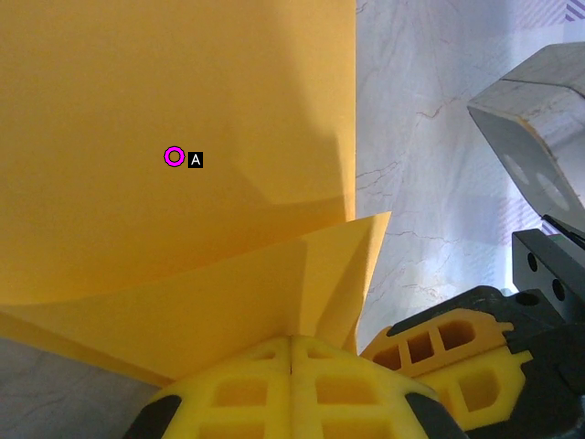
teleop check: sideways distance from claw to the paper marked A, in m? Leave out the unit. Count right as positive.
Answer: -0.022
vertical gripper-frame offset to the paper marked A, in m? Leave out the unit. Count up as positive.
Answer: 0.054
